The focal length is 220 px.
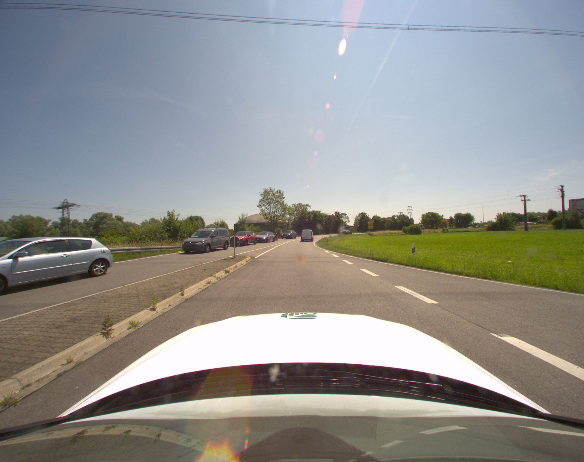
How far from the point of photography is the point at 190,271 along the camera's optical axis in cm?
780

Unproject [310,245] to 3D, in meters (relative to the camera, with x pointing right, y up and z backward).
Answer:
(1.62, -1.73, -24.84)

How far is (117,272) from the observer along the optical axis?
8450 millimetres

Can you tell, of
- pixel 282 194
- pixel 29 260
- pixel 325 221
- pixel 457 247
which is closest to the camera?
pixel 29 260

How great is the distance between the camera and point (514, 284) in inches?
248

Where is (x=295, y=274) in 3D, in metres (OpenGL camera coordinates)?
(0.00, -1.58, -7.76)

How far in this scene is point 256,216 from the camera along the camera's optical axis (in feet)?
247

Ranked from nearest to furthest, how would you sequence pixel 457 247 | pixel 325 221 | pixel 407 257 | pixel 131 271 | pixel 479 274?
1. pixel 479 274
2. pixel 131 271
3. pixel 407 257
4. pixel 457 247
5. pixel 325 221

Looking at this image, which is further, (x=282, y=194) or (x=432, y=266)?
(x=282, y=194)

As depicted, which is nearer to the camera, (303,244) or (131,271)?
(131,271)

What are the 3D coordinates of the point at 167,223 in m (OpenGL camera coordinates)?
(-16.16, 0.74, -27.54)

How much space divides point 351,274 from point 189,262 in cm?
814

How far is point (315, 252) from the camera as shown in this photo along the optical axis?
1639 centimetres

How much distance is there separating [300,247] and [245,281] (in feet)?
47.6

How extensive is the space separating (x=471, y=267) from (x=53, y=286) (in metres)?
13.9

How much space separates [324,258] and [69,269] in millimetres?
10687

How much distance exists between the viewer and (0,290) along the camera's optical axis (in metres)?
5.53

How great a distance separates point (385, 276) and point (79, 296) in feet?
28.5

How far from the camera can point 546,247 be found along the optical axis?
18.9m

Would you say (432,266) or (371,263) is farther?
(371,263)

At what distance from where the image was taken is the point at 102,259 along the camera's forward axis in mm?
8179

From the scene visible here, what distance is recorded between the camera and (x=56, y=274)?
21.8 feet

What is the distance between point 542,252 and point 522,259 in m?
4.68
